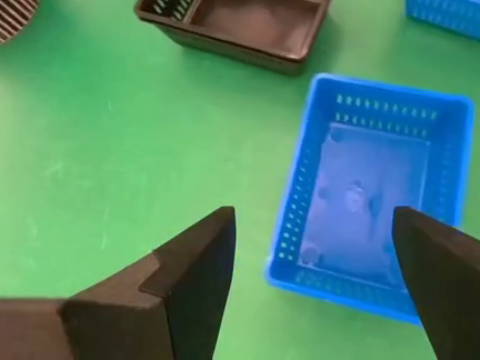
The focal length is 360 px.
Is the horizontal gap from the blue basket at (x=382, y=152) to the right edge bigger than half the image width?
[1] yes [2] no
Answer:
2
If the photo were flipped horizontally, which side would the blue basket at (x=382, y=152) be on, right or left?
[1] left [2] right
Answer:
1
